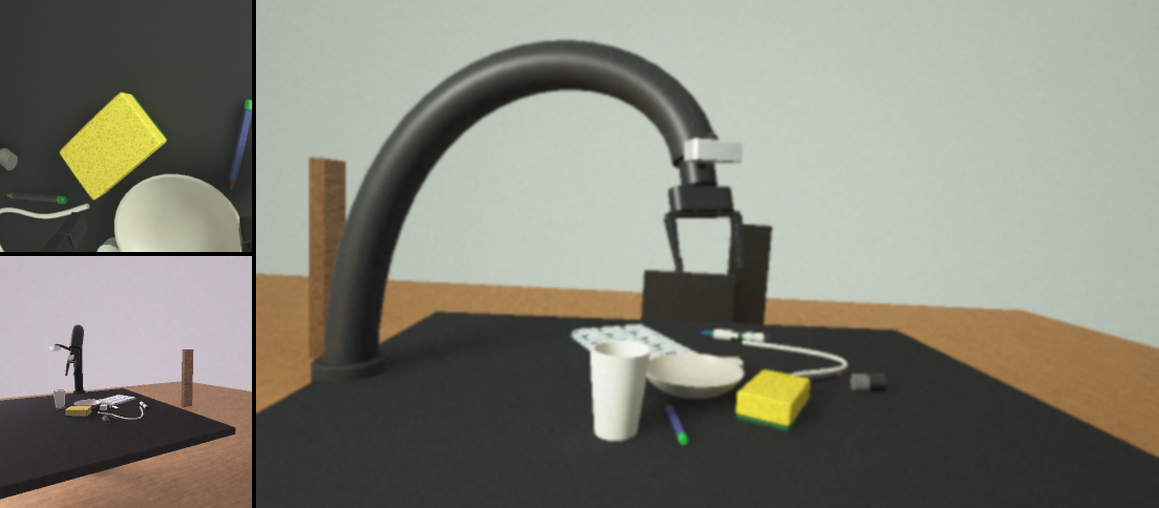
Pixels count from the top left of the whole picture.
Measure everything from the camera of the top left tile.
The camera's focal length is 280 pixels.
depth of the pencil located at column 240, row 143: 28.5 centimeters
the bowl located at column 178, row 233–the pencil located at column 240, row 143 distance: 13.5 centimeters
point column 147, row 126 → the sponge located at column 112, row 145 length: 4.6 centimeters
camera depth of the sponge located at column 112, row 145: 31.3 centimeters
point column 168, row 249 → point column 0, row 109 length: 32.4 centimeters
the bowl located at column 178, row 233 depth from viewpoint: 32.2 centimeters
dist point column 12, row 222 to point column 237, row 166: 36.9 centimeters
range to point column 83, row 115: 36.7 centimeters
